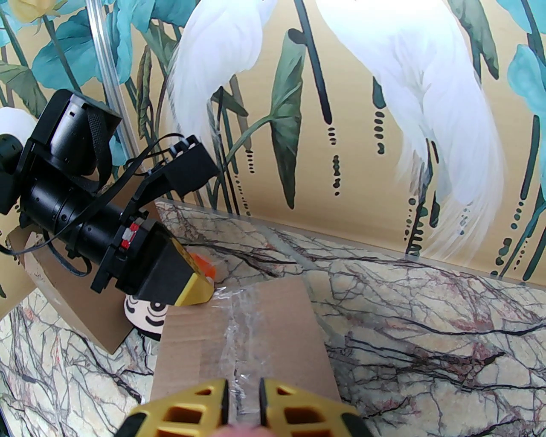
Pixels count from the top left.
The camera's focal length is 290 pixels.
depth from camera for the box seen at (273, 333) 211 mm
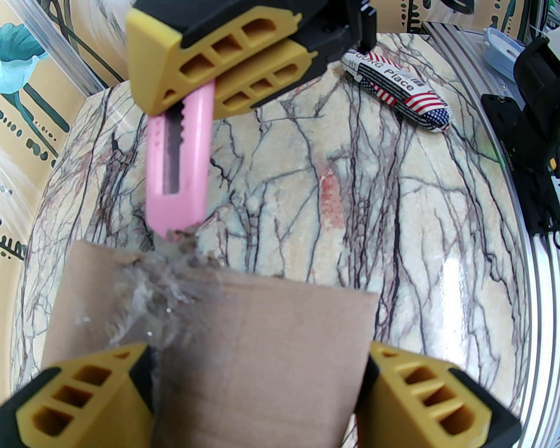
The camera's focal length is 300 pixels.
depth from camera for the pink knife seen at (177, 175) 102 mm
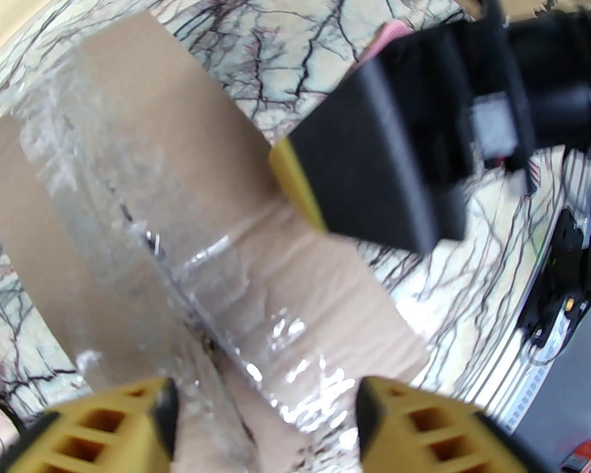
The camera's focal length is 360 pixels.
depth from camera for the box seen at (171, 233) 135 mm
